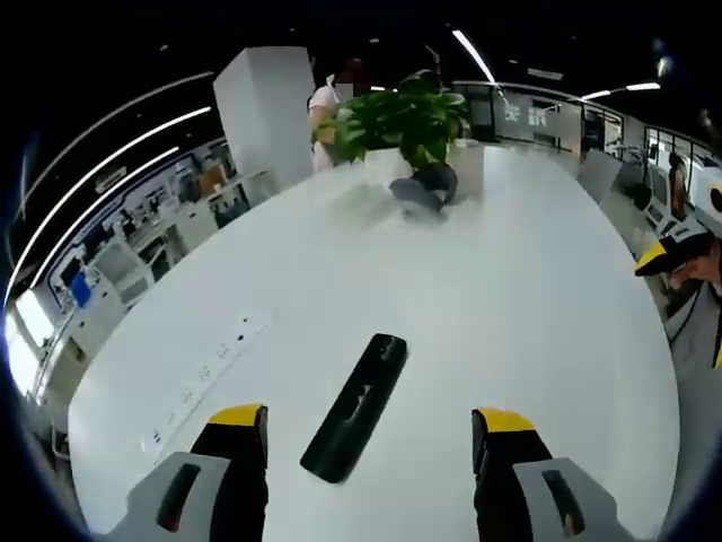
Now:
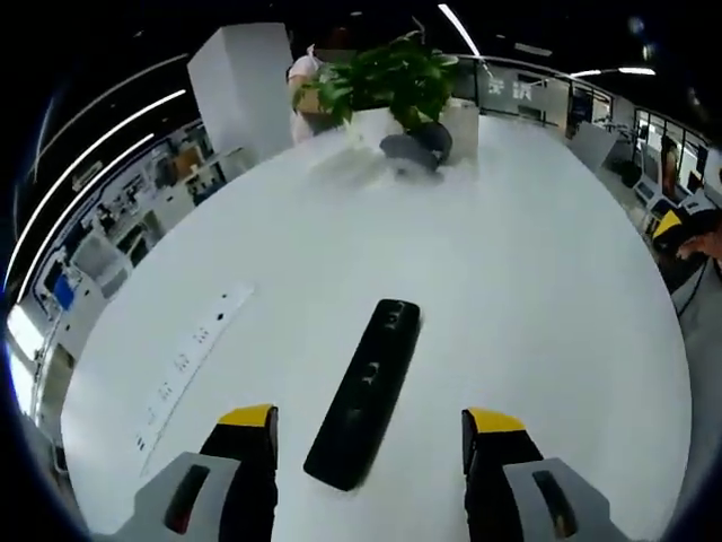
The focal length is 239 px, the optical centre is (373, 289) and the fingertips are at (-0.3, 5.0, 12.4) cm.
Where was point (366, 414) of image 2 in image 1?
[355, 424]
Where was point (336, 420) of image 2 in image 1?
[331, 427]
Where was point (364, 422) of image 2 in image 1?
[352, 430]
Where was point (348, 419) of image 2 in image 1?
[340, 427]
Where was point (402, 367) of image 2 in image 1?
[387, 391]
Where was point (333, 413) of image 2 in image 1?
[328, 421]
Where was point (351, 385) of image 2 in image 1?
[345, 401]
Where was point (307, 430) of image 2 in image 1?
[305, 433]
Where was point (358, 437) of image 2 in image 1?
[346, 442]
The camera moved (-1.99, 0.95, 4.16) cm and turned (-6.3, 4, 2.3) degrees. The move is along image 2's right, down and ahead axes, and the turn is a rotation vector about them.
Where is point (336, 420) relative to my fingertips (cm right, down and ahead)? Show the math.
Match in image 1: (331, 427)
Lens distortion: too large to triangulate
Depth by eye ≈ 14.4 cm
Right of the camera ≈ -2.5 cm
Down from the camera ≈ 8.9 cm
From the fingertips = (right, down, depth) − fingertips = (-2.5, 8.9, 14.4) − (-0.3, 5.0, 12.4) = (-2.2, 3.9, 2.0) cm
Would the fingertips close on that exact spot? no
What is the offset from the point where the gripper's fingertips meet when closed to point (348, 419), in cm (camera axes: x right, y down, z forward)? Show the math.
Match in image 1: (340, 427)
Lens distortion: too large to triangulate
Depth by eye ≈ 14.3 cm
Right of the camera ≈ -1.7 cm
Down from the camera ≈ 8.7 cm
From the fingertips = (right, down, depth) − fingertips = (-1.7, 8.7, 14.3) − (-0.3, 5.0, 12.4) = (-1.4, 3.7, 1.9) cm
Would the fingertips close on that exact spot? no
